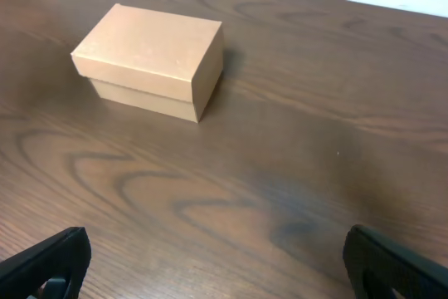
Along the gripper's axis, how far is the box at 148,55 ahead of the jaws? No need to be exact.
~13 inches
Is the box at 148,55 on the gripper's line, within 2 inches?
No
